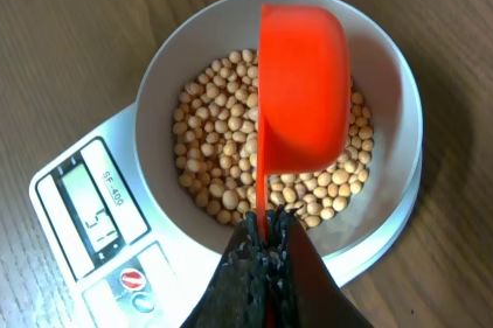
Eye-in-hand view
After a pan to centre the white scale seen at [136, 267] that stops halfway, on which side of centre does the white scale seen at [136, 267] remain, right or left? left
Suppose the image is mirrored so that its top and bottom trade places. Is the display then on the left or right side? left
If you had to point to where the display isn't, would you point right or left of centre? right
